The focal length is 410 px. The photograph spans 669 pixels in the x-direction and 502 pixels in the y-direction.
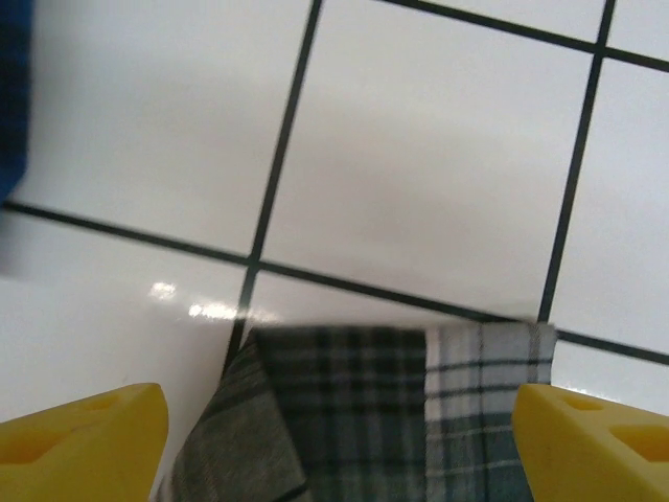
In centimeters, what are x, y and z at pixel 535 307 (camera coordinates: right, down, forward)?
(6.9, 1.9, 14.0)

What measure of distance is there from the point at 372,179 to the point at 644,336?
0.108m

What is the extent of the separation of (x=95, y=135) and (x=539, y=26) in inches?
6.19

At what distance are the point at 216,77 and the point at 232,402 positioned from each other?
106mm

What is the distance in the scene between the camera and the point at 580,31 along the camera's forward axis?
143mm

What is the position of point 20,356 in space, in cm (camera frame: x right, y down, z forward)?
(-10.3, 3.4, 13.5)

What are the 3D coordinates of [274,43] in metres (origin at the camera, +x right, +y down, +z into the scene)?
(-0.020, -0.072, 0.140)

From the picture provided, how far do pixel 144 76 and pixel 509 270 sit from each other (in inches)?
5.51

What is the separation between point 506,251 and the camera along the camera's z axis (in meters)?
0.140

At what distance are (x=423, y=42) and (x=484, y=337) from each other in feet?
0.337

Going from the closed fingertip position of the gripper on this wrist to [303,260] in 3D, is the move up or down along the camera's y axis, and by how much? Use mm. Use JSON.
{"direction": "up", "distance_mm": 32}

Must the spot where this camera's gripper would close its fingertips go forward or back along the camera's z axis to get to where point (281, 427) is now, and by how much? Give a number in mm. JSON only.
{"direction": "forward", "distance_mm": 27}

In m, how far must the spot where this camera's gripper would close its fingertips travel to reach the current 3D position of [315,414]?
0.045

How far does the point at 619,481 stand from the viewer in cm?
6.1

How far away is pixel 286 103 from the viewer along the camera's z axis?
5.50 inches

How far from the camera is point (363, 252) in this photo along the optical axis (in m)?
0.139

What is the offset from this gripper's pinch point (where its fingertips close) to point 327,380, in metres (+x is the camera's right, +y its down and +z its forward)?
(-0.003, 0.007, 0.042)

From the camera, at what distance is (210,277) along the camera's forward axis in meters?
0.137

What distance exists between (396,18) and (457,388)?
0.419 ft

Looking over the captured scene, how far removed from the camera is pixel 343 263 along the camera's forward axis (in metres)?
0.139

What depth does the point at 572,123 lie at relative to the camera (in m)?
0.142

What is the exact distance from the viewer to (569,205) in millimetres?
141
